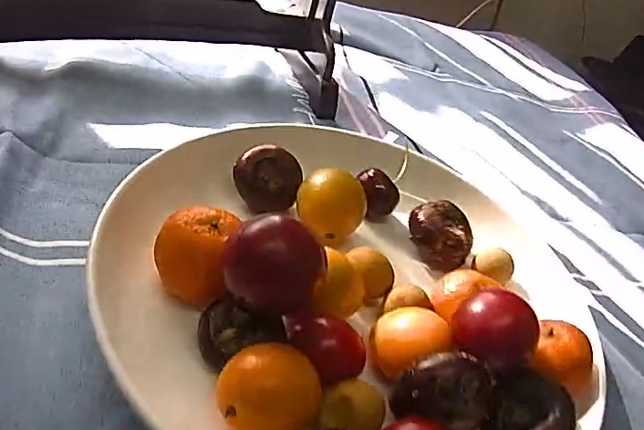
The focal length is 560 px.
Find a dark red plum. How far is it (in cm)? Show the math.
Position in the image: (274, 261)
Edges: (220, 264), (326, 264)
Span in pixels = 326 - 220 = 106 px
Physical span ≈ 4.1 cm
Distance = focal length * physical span / span in pixels = 560 * 4.1 / 106 = 21.7 cm
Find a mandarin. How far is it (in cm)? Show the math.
Position in the image: (194, 254)
Edges: (180, 302), (205, 206)
Span in pixels = sqrt((205 - 180)^2 + (302 - 206)^2) = 99 px
Physical span ≈ 4.3 cm
Distance = focal length * physical span / span in pixels = 560 * 4.3 / 99 = 24.3 cm
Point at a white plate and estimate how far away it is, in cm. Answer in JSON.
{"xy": [138, 338], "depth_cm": 22.4}
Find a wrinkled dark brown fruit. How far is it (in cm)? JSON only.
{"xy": [439, 234], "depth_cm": 29.7}
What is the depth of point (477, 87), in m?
0.56
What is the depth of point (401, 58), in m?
0.57
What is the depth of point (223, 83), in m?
0.44
